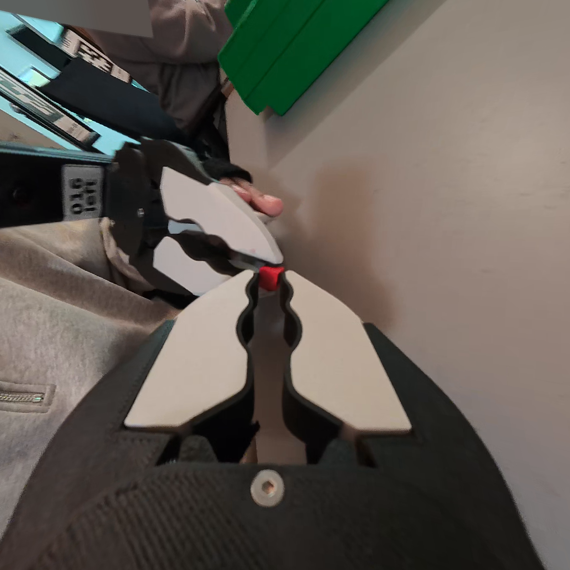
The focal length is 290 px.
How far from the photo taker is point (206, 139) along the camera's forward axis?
0.948 m

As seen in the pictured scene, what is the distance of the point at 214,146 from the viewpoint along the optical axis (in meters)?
0.965

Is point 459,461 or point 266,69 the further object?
point 266,69

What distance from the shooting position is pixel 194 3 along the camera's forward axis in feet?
2.423

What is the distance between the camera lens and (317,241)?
243mm

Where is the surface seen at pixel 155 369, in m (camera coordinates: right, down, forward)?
(-0.035, 0.023, 0.076)

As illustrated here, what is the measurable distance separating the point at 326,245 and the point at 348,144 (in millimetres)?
104

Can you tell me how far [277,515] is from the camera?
4.6 cm

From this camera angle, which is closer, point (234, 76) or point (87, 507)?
point (87, 507)

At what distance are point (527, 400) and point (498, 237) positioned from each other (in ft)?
0.251

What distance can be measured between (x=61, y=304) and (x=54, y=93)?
0.972 metres

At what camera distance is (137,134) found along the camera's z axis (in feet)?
3.140

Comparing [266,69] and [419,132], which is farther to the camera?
[266,69]

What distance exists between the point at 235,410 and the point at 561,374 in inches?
4.89

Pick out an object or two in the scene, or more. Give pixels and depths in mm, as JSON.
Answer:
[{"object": "table", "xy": [446, 207], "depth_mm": 174}, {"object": "green bin", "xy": [317, 22], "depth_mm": 312}, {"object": "red block", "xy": [270, 278], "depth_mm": 145}]

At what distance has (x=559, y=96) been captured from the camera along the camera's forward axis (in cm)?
15.6

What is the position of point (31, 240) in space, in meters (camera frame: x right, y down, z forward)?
(-0.277, -0.049, 0.298)

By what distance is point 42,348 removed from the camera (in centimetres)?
23.7
